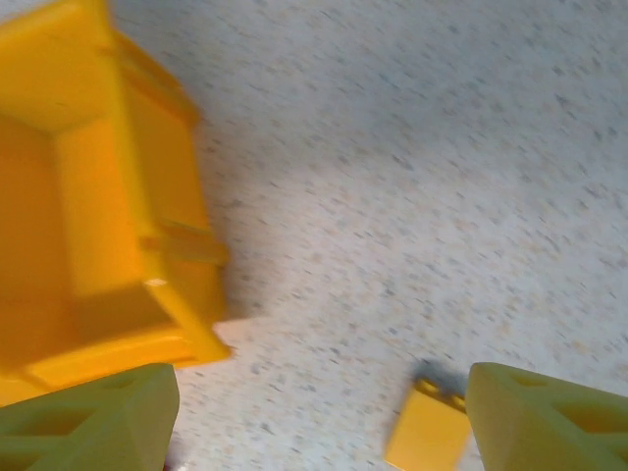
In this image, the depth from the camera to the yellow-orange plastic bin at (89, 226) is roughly 245 mm.
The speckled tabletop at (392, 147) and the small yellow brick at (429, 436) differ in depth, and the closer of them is the small yellow brick.
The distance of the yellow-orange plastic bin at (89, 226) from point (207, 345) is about 128 mm.
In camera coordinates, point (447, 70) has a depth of 210 mm.
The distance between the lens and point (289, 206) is 222 mm.
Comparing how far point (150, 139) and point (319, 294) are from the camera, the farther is point (319, 294).
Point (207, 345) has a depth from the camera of 181 mm.
